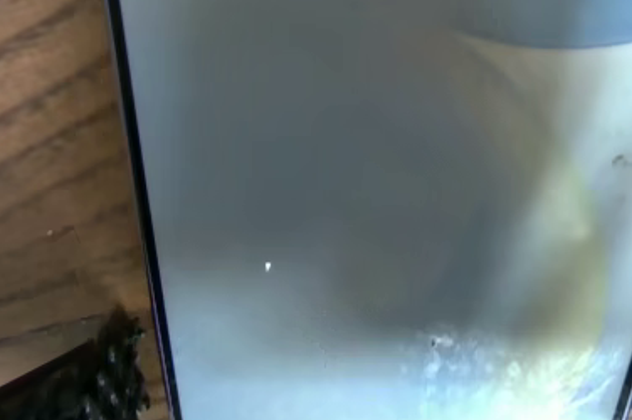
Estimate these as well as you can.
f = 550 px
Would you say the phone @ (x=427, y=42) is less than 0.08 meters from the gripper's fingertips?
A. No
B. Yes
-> B
